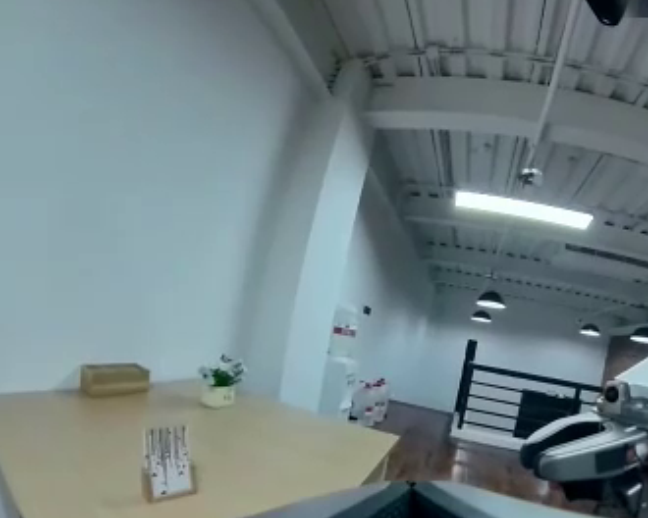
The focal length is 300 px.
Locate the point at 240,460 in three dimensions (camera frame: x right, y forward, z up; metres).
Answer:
(-0.222, 0.611, -0.461)

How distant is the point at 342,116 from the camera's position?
5.889ft

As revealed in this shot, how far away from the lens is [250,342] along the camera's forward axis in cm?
160.3

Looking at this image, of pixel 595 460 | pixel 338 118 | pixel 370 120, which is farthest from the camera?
pixel 370 120

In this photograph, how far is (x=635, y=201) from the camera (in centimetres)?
177.0

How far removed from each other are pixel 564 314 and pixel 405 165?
9.301 feet

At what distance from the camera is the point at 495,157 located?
230.0 cm

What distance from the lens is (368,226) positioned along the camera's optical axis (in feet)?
9.63

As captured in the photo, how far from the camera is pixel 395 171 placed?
3.06 meters

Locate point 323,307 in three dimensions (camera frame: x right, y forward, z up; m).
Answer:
(-0.011, 1.805, -0.288)

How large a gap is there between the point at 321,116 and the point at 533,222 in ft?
7.57

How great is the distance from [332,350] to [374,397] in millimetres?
1122

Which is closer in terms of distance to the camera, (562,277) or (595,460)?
(595,460)

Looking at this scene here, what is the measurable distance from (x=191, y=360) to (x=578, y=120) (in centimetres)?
235.0

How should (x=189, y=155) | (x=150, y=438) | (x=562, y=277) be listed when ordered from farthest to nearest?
1. (x=562, y=277)
2. (x=189, y=155)
3. (x=150, y=438)

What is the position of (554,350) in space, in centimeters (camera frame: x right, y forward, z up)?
(297.6, 297.8, -108.4)

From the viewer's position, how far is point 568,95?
4.414 ft

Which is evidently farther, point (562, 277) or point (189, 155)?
point (562, 277)

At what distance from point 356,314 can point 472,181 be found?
1780 mm

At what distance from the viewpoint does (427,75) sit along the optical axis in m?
1.84

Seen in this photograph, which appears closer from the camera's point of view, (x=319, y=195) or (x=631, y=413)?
(x=631, y=413)

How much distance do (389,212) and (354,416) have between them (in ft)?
6.98

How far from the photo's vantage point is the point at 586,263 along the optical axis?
8.707 ft
